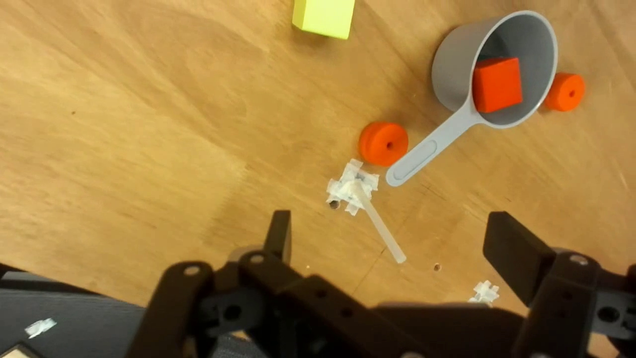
(1) Which side of the green block at (323, 16), left or right in the image, would need padding to protect it from a sideways knock against the handle at (460, 121)? Format: JSON
Solution: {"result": "right"}
(2) Suppose someone at the camera is told the handle at (460, 121) is leftward of the green block at (323, 16). Were they told the truth? Format: JSON
Solution: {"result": "no"}
